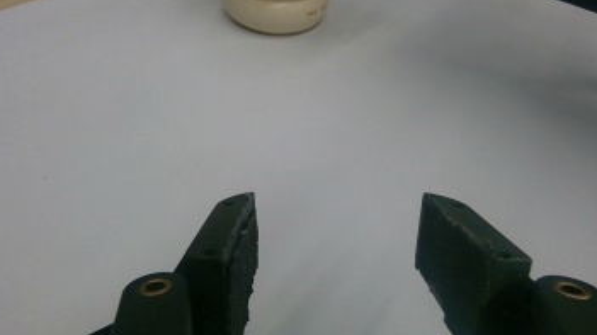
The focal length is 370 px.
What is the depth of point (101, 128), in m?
0.253
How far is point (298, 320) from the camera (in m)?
0.189
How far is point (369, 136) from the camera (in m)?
0.274
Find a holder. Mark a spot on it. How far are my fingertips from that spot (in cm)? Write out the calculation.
Where the fingertips would meet: at (337, 223), depth ≈ 11.4 cm
Holder: at (276, 12), depth ≈ 32.1 cm
Ahead = object depth − fingertip depth = 32.1 − 11.4 = 20.7 cm
Right of the fingertips ≈ -3.6 cm
Down from the fingertips ≈ -17.0 cm
Straight-line distance = √(ahead² + right² + down²) = √(20.7² + (-3.6)² + (-17.0)²) = 27.0 cm
